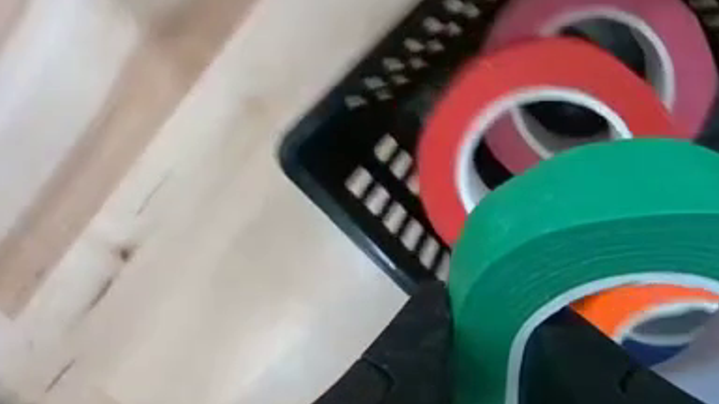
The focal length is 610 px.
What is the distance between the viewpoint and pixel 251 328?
0.239 m

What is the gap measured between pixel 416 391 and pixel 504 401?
30mm

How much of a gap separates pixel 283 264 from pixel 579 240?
160 millimetres

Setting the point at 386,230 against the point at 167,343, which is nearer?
the point at 386,230

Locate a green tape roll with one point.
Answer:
(665, 272)

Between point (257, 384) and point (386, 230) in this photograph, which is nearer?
point (386, 230)

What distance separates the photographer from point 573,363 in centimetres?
7.2

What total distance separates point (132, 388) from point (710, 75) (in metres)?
0.245

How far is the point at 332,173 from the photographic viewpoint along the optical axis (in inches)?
6.16

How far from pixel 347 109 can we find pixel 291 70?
5.6cm

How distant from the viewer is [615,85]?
0.122 meters

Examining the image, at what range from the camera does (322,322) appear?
23.2cm

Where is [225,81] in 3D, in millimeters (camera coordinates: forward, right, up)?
(206, -43, 40)

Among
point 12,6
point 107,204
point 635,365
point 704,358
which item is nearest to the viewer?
point 635,365

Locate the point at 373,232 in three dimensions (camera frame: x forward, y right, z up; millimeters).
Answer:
(156, 4, -8)

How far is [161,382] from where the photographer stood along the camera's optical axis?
260mm

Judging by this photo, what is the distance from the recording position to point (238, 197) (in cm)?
22.0

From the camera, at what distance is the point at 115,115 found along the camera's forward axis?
220 millimetres
